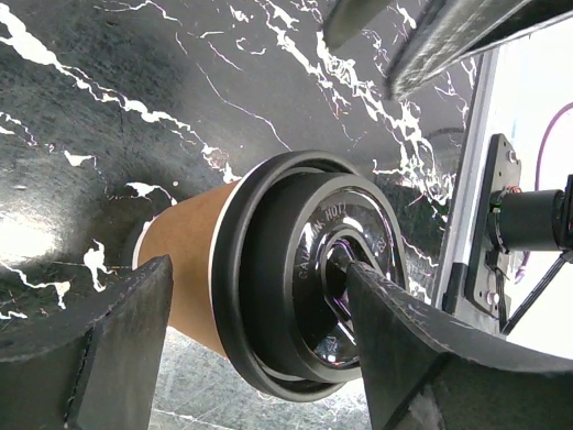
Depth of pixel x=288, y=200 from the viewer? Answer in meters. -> 0.134
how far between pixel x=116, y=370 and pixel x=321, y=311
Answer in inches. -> 2.6
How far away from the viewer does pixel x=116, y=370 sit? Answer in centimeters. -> 9.1
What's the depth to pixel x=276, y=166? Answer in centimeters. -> 13.9
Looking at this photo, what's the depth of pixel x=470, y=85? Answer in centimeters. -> 47.1
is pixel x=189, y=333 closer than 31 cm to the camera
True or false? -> true
